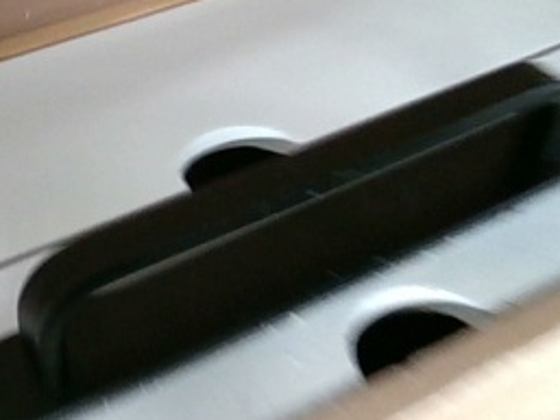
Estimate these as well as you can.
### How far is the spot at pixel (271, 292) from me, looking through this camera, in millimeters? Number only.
233

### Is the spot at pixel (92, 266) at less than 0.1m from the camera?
No.

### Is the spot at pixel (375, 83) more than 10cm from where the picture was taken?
Yes.

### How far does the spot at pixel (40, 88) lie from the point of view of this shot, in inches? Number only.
11.7

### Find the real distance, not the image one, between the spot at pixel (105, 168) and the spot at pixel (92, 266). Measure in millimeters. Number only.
74

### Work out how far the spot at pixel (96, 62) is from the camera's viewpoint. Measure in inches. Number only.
12.3

